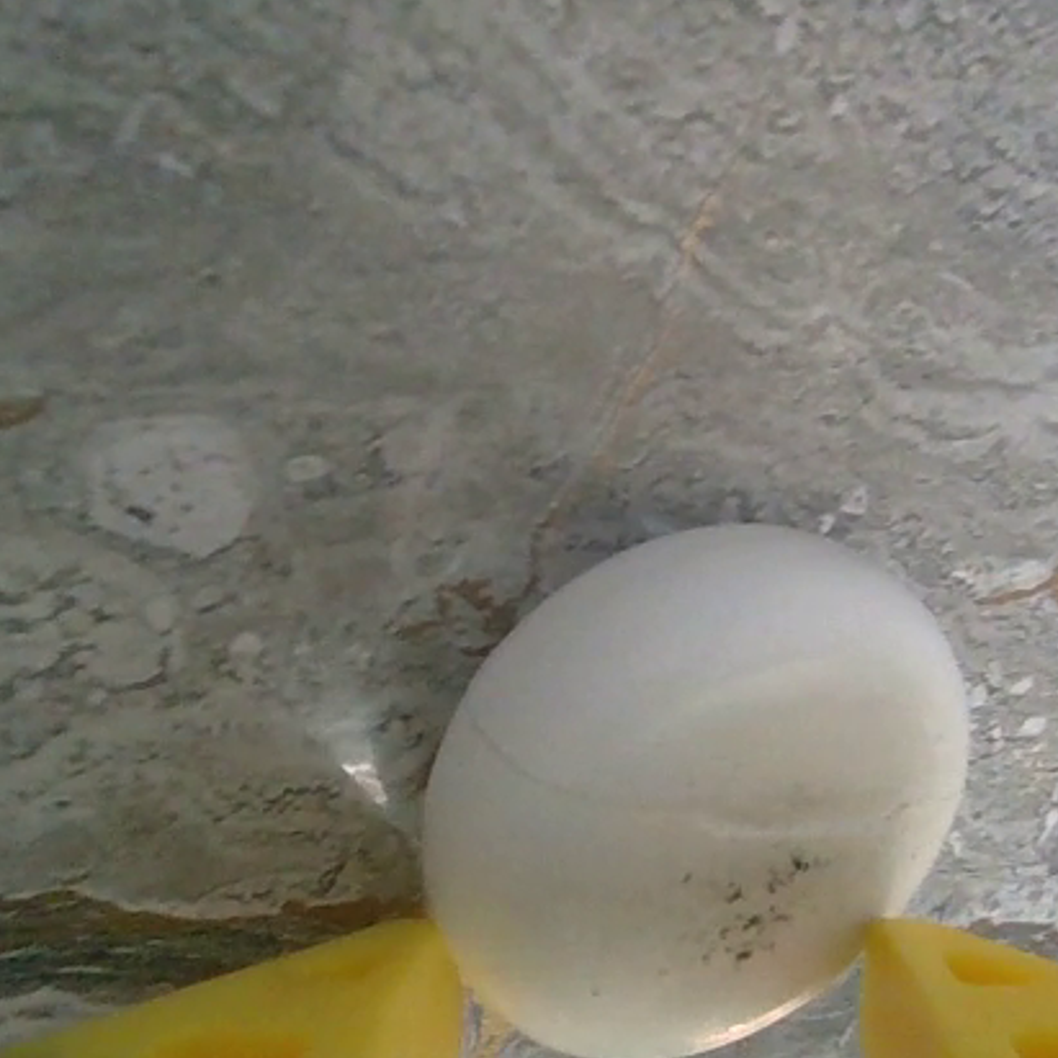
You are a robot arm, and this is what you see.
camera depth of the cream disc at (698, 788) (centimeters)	7.4
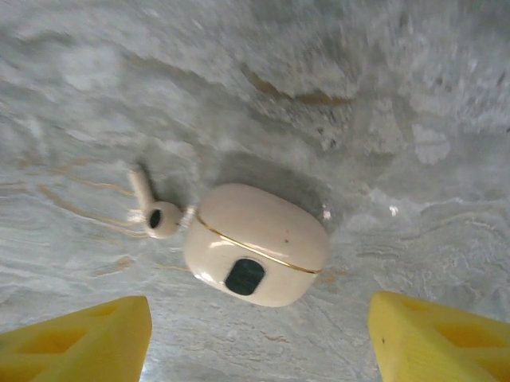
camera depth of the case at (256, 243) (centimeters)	10.9
